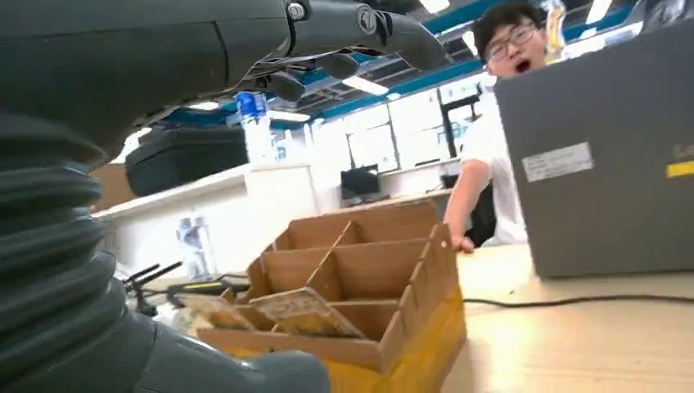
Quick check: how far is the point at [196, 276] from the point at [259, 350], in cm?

Close to 82.9 cm.

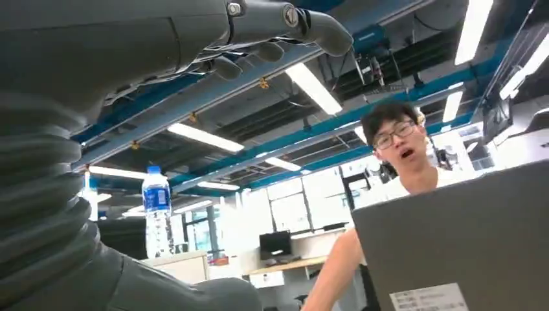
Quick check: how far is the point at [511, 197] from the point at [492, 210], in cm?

Close to 1.8 cm.

